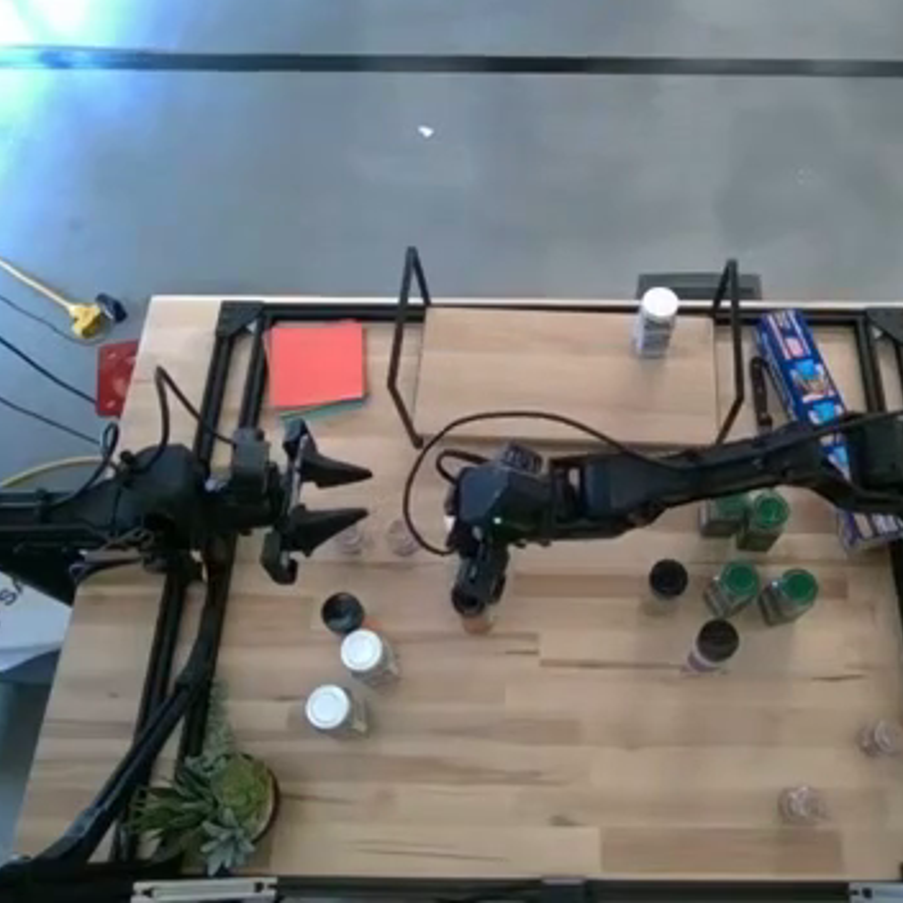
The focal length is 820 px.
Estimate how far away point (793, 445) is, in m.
0.702
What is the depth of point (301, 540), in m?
0.839
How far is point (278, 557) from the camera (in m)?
0.797
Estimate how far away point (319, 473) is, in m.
0.891
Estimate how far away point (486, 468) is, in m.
0.785
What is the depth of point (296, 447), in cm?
91.0
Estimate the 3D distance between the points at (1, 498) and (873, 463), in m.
0.882
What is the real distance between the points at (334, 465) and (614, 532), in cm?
31.8
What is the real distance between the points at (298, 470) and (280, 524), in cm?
7.9
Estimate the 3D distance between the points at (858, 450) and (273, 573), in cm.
57.0
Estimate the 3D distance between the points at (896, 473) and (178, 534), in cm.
74.6
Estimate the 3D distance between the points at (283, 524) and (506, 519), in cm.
23.6
